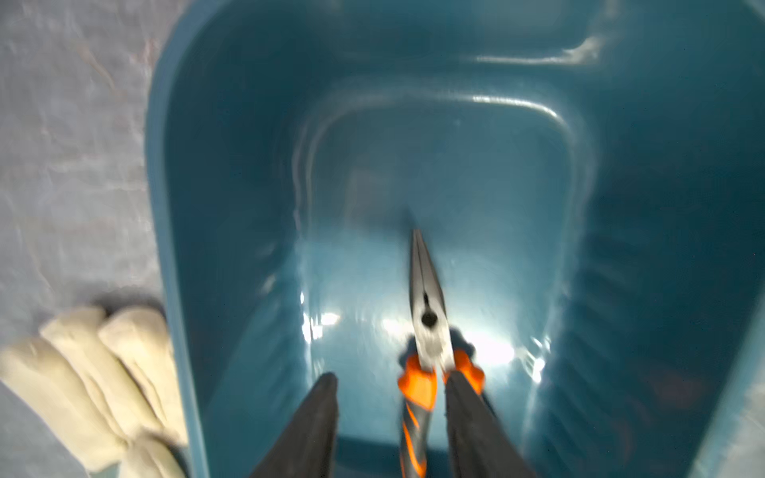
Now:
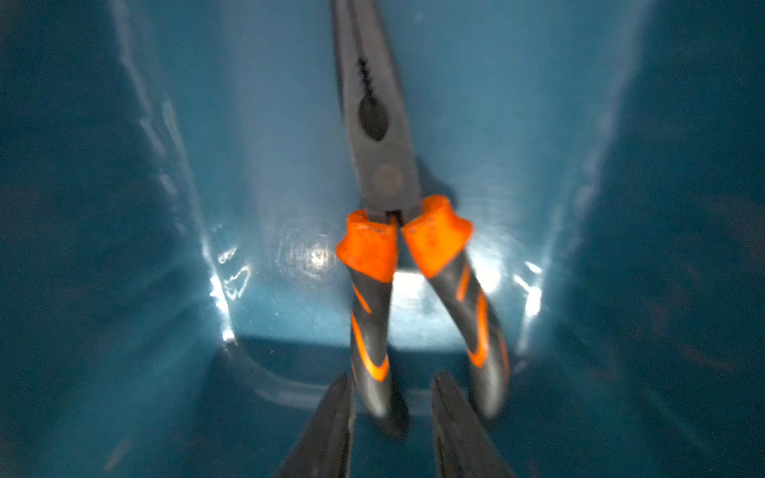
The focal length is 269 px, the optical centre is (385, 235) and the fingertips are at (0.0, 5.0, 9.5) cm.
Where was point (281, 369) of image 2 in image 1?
[341, 459]
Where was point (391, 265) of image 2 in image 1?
[433, 399]
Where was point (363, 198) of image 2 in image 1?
[418, 355]
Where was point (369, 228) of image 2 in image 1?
[421, 374]
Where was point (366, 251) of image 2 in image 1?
[418, 388]
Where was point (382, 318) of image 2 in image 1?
[426, 431]
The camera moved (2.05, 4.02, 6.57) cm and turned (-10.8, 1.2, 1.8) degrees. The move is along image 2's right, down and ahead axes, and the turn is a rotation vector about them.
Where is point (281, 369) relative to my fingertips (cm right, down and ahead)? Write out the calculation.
Match in image 1: (341, 459)
Lens distortion: small
Without the rotation = (341, 459) rotated by (10.8, -1.2, -1.8) degrees = (346, 386)
Disparity in x = 346 - 281 = 65 px
Pixels from centre = 346 - 385 = -39 px
Depth = (focal length · move right - pixels from centre · move ahead) / disparity = (269 · 2.05 - (-39) · 6.57) / 65 = (551.45 - (-256.23)) / 65 = 807.68 / 65 = 12.4 cm
Right of the camera ≈ -4.8 cm
Down from the camera ≈ 5.8 cm
From the fingertips = (right, down, depth) - fingertips = (-4.8, 5.8, 12.4) - (0.0, 5.0, 9.5) = (-4.8, 0.8, 2.9) cm
Between the fingers? no
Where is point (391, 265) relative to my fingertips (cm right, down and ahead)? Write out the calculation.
Match in image 1: (433, 399)
Lens distortion: small, but non-square pixels can throw off triangulation
Depth ≈ 8.5 cm
Right of the camera = (x - centre x) · depth / focal length = (391 - 385) · 8.5 / 269 = 0.2 cm
Down from the camera = (y - centre y) · depth / focal length = (265 - 235) · 8.5 / 269 = 0.9 cm
From the fingertips = (right, down, depth) - fingertips = (0.2, 0.9, 8.5) - (0.0, 5.0, 9.5) = (0.2, -4.1, -1.0) cm
Between the fingers? no
